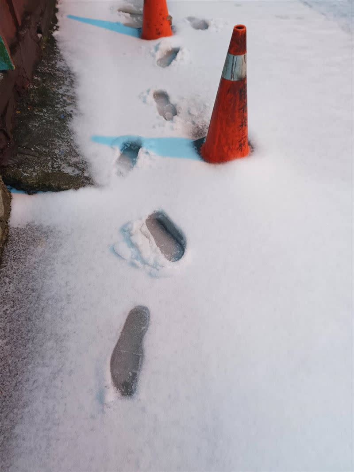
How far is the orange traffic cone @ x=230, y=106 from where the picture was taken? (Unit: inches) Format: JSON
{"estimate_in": 64}
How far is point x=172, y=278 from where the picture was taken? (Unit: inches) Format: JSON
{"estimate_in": 56}
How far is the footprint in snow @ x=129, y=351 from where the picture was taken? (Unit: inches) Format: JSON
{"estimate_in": 51}
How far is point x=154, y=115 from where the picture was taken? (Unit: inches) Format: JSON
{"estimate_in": 76}
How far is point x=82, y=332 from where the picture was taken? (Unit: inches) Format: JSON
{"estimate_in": 52}
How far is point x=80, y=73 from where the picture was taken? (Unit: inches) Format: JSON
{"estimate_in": 83}
